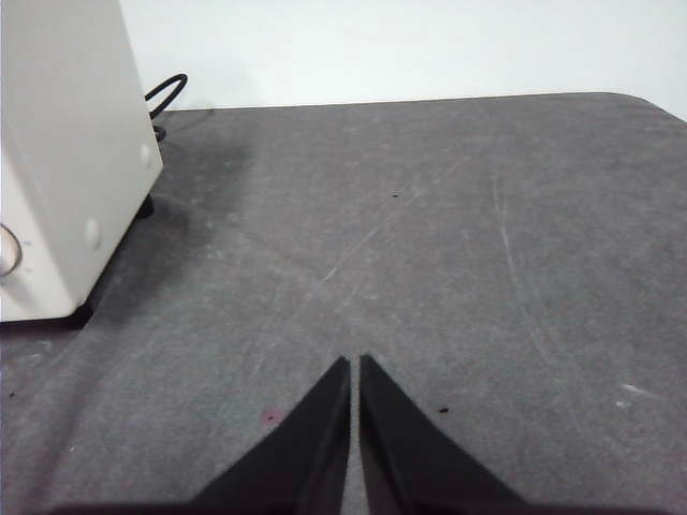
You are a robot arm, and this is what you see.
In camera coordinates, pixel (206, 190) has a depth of 0.467 meters.
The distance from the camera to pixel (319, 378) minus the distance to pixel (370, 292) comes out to -0.060 meters.
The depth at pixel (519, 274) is 0.342 meters.
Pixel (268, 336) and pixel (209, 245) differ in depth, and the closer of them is pixel (268, 336).
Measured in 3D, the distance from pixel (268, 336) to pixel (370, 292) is 0.076 meters.
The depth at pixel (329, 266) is 0.357 meters.
